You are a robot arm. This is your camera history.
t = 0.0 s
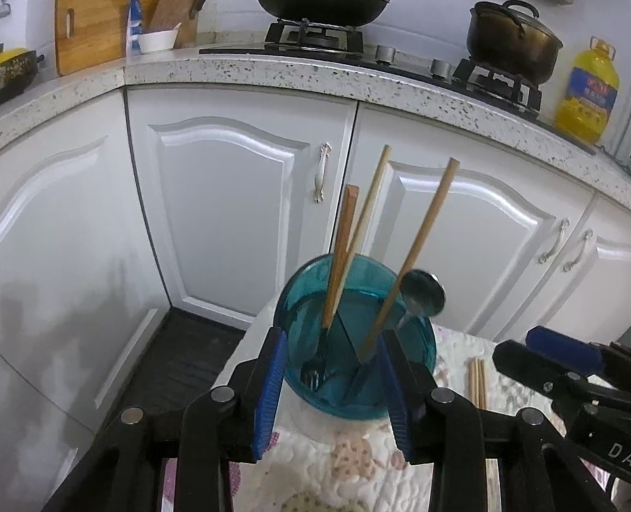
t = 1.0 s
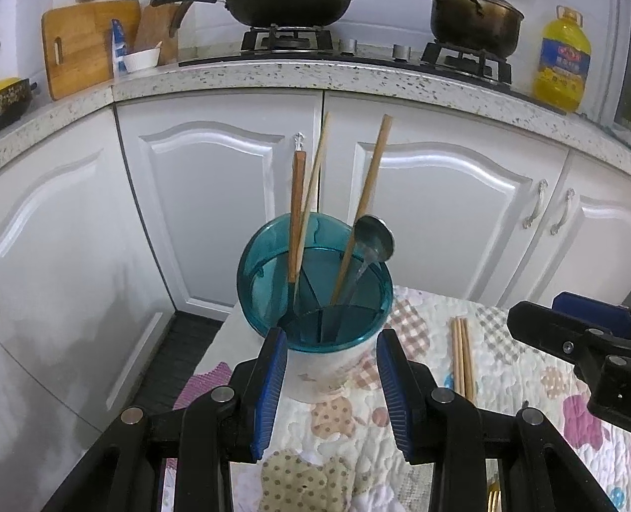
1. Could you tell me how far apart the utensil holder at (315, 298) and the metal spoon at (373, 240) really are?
8.0 cm
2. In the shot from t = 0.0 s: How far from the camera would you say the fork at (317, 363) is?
23.6 cm
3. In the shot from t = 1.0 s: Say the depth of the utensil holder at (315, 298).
28.1 cm
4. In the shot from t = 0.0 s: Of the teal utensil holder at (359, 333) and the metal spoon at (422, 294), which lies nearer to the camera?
The metal spoon
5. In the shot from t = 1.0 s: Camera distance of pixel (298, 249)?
26.8 cm
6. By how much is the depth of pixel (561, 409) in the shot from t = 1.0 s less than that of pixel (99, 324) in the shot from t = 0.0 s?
31.0 cm
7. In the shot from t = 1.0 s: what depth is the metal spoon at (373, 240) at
24.1 cm
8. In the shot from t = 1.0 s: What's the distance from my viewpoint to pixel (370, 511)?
18.8 cm
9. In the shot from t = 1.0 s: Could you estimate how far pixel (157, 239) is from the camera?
72.3 cm
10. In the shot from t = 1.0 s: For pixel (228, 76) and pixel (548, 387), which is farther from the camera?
Pixel (228, 76)
